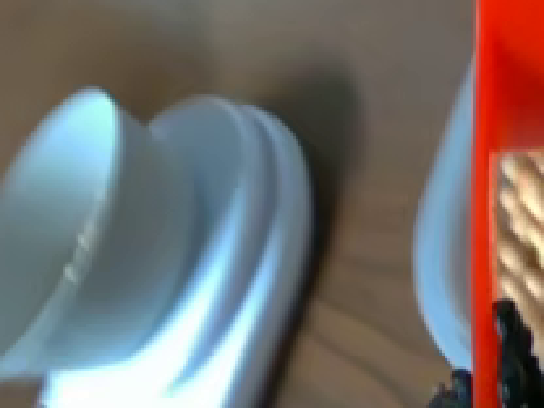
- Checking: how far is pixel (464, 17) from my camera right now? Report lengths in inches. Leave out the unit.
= 13.3
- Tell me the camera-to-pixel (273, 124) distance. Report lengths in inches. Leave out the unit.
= 15.1
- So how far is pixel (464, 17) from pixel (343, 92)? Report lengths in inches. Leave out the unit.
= 2.9
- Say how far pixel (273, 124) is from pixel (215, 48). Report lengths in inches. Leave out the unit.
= 5.8
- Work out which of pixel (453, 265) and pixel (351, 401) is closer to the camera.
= pixel (453, 265)
